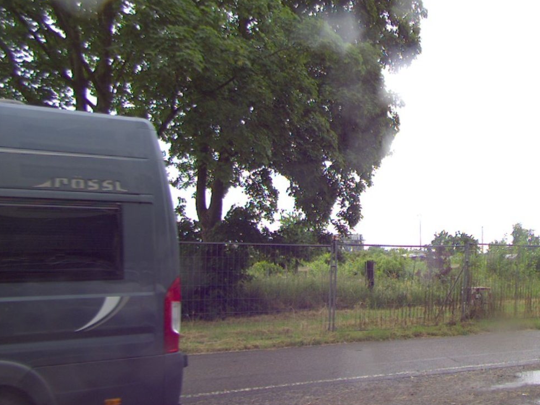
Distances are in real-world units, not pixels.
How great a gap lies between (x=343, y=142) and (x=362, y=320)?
4.72m

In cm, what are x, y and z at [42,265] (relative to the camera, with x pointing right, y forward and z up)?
(-162, 426, -45)

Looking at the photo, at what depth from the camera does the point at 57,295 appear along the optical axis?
414cm

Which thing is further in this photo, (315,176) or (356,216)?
(356,216)

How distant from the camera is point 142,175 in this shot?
4.45m

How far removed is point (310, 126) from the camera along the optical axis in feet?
41.5

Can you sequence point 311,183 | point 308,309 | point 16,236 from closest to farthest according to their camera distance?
point 16,236
point 311,183
point 308,309

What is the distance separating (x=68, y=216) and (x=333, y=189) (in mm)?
12923

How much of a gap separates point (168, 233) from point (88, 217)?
1.94 ft

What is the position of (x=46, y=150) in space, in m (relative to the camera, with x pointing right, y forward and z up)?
(-1.57, 4.28, 0.35)

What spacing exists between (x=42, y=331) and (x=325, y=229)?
14.3 meters

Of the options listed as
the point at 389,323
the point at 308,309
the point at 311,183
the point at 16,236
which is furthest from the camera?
the point at 308,309

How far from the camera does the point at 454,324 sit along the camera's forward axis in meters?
11.6

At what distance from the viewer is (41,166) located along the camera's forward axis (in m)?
4.27

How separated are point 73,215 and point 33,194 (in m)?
0.30

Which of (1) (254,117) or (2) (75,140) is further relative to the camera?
(1) (254,117)

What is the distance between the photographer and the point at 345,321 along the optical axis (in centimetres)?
1252

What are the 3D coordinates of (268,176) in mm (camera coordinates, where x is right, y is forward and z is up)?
(21, 15296, 685)

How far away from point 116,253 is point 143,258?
0.19 meters

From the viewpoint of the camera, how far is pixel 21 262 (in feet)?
13.7

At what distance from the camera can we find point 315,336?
10245 millimetres

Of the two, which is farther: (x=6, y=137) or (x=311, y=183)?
(x=311, y=183)

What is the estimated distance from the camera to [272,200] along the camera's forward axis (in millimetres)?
21810
